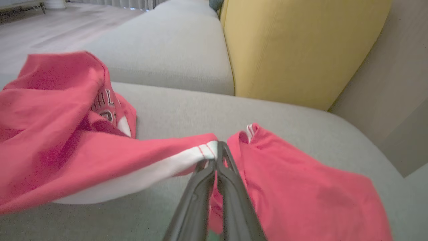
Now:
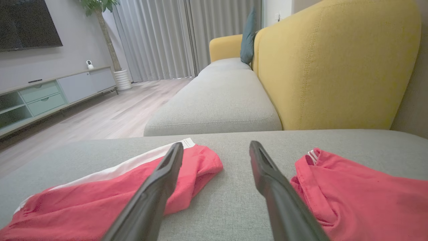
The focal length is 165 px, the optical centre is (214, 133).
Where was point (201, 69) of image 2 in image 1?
[161, 2]
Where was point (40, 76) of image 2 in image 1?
out of view
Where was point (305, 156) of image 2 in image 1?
[240, 132]
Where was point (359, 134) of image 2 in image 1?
[301, 112]
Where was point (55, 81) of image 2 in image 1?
out of view
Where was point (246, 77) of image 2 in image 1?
[209, 26]
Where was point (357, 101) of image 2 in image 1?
[308, 78]
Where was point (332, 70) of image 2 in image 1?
[295, 38]
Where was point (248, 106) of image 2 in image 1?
[203, 61]
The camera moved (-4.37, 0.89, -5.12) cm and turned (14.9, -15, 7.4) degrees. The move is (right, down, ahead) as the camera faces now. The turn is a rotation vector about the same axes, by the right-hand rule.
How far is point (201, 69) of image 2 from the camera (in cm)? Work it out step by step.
Same point in image 1: (161, 2)
Lens distortion: small
Without the rotation = (161, 2) rotated by (-14.9, 15, -7.4) degrees = (199, 69)
Shift in x = 199 - 201 = -2 px, too small to triangulate
Depth ~ 367.4 cm
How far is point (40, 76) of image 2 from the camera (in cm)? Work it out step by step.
Same point in image 1: out of view, so can't triangulate
Depth ~ 206.6 cm
